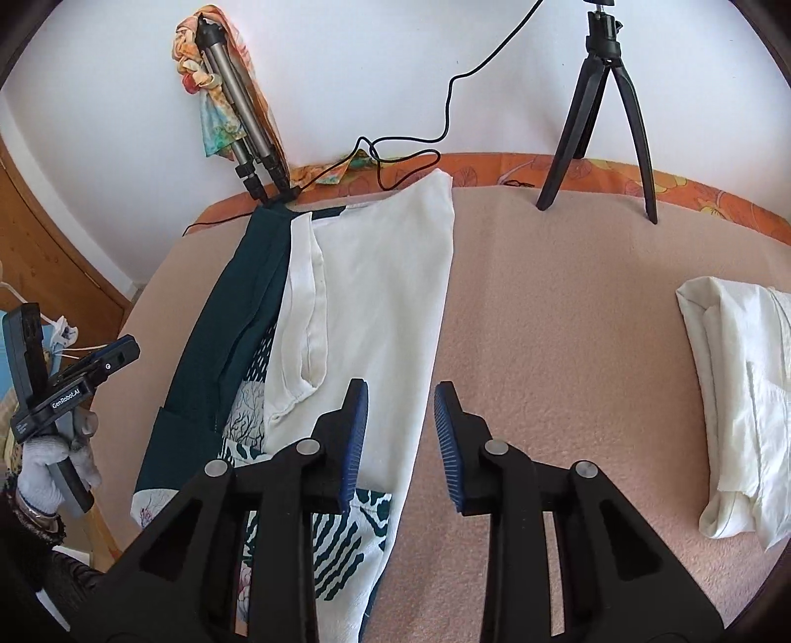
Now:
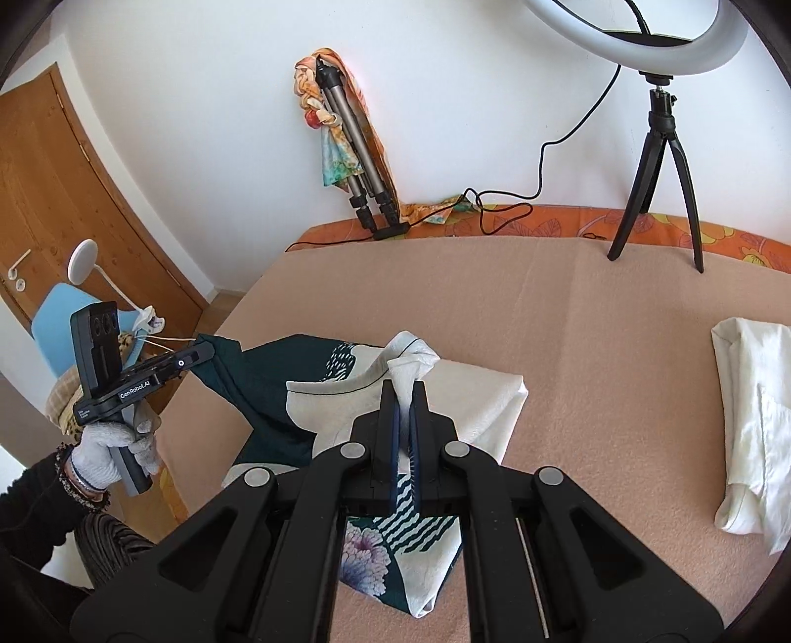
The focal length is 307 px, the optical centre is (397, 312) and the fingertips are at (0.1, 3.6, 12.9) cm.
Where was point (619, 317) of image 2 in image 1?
[557, 278]
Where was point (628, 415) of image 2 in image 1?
[581, 403]
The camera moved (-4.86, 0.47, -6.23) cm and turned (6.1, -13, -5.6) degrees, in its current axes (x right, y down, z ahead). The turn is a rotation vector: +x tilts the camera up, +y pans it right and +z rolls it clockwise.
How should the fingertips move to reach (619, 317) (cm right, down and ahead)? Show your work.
Match in image 1: (557, 278)
Lens distortion: too large to triangulate
Depth ~ 24.7 cm
Right of the camera ~ 22.0 cm
Down from the camera ~ 0.5 cm
From the fingertips = (right, down, depth) - fingertips = (22.0, 0.5, 24.7) - (0.1, 3.6, 12.9) = (21.9, -3.1, 11.8) cm
Between the fingers? no
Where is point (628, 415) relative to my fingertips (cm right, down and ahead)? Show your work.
Match in image 1: (581, 403)
Lens distortion: too large to triangulate
Depth ~ 18.4 cm
Right of the camera ~ 18.5 cm
Down from the camera ~ 8.3 cm
From the fingertips = (right, down, depth) - fingertips = (18.5, 8.3, 18.4) - (0.1, 3.6, 12.9) = (18.4, 4.7, 5.5) cm
Between the fingers? no
